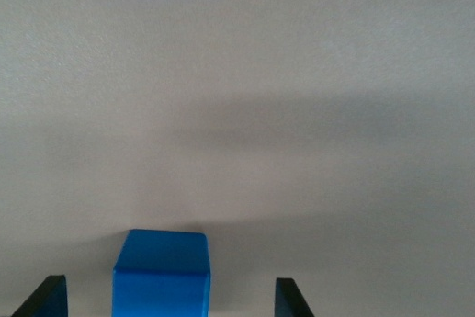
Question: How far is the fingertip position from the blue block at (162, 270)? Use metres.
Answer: about 0.014 metres

